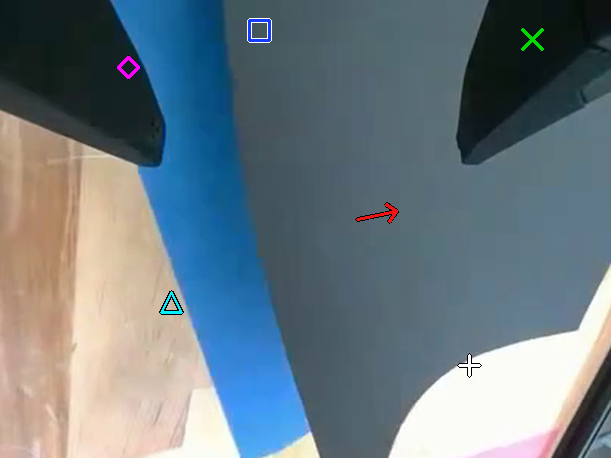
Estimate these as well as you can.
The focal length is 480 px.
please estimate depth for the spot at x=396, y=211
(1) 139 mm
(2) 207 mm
(2) 207 mm
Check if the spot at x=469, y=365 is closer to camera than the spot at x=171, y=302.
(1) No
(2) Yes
(1) No
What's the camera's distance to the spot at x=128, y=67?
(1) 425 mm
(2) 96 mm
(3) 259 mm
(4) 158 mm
(2) 96 mm
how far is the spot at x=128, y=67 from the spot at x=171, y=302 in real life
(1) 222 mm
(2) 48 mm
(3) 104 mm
(3) 104 mm
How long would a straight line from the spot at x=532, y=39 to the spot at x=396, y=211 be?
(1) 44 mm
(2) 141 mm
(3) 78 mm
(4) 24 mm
(2) 141 mm
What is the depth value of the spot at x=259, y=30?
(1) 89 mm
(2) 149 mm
(2) 149 mm
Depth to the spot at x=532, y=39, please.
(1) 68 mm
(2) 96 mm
(1) 68 mm
